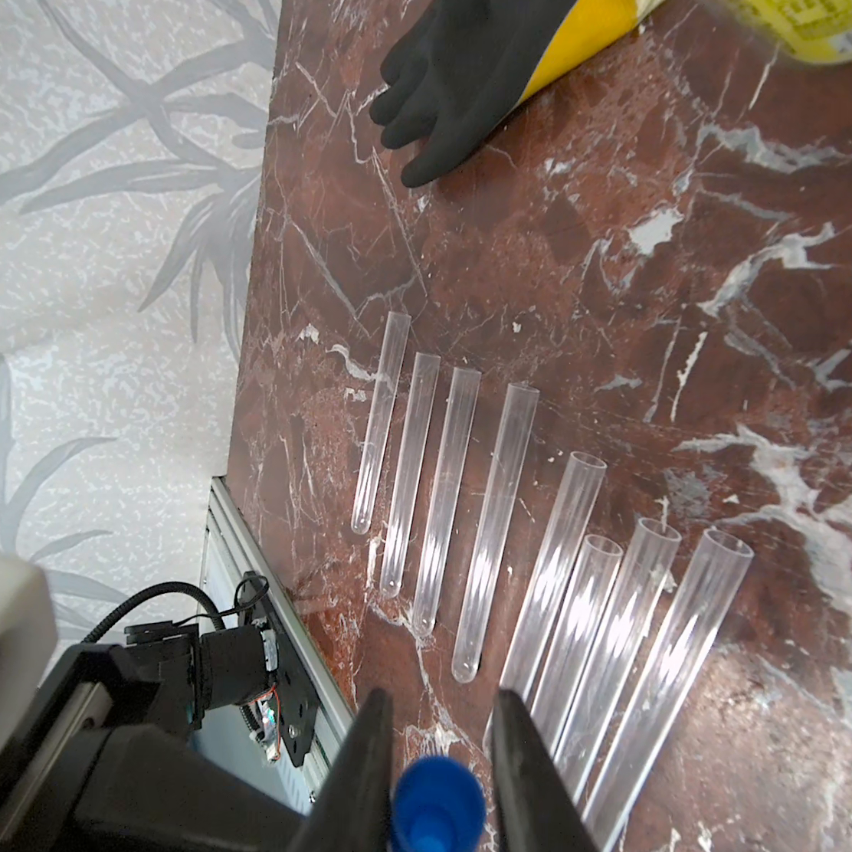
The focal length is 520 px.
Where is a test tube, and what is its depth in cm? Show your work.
Location: (519, 407)
Edge pixels: (458, 681), (525, 385)
Size in the image = sqrt((525 - 458)^2 + (681 - 385)^2) = 303 px
Real size: about 15.6 cm
Depth = focal length * real size / size in the image = 520 * 15.6 / 303 = 26.8 cm
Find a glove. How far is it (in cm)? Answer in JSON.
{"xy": [529, 11], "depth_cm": 22.7}
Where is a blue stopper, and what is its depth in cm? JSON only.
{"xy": [437, 812], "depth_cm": 8.3}
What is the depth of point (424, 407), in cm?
31.8
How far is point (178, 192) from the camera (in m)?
0.624
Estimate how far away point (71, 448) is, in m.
0.643
